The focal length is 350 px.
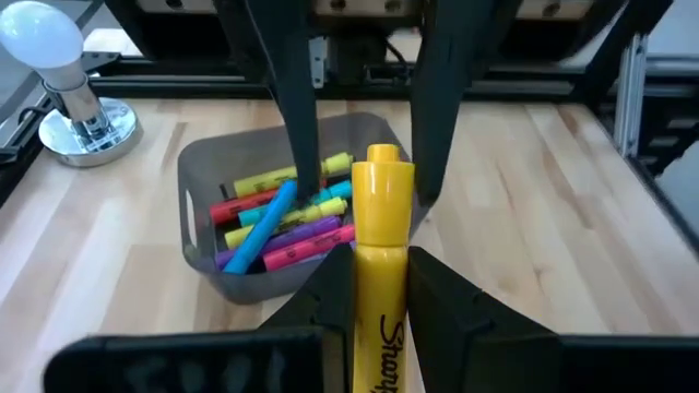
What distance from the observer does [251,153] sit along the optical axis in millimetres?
349

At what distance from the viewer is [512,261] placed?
35.6cm

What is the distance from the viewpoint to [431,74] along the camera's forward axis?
107 millimetres

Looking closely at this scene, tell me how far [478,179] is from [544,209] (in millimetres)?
79

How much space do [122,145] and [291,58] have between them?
38.4cm

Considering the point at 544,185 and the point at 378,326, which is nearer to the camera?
the point at 378,326

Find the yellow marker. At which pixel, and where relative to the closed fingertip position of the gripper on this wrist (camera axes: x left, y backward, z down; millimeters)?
(381, 236), offset (2, 14, -9)

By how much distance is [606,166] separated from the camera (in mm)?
450

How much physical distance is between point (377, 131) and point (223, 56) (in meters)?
0.23

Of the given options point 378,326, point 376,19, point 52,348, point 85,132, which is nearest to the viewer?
point 378,326

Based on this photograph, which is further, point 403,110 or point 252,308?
point 403,110

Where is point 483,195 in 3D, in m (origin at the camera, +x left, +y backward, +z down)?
(-0.150, -0.406, -0.004)

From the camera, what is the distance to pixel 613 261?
0.36 metres

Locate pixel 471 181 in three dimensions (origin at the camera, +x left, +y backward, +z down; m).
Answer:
(-0.141, -0.419, -0.021)

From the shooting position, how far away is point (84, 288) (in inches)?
12.16

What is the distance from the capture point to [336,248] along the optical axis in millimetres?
102

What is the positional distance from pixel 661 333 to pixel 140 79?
0.65 metres

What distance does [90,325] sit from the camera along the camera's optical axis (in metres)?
0.29
